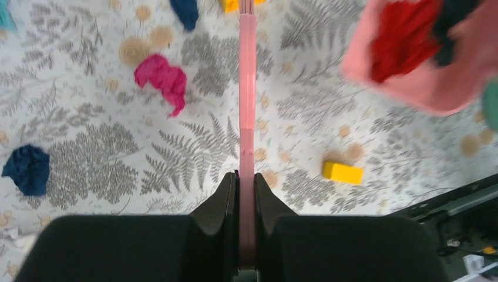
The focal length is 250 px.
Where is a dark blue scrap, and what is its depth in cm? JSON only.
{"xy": [26, 167], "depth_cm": 29.9}
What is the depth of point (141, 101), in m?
0.339
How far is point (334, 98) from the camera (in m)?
0.391
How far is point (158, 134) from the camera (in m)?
0.344
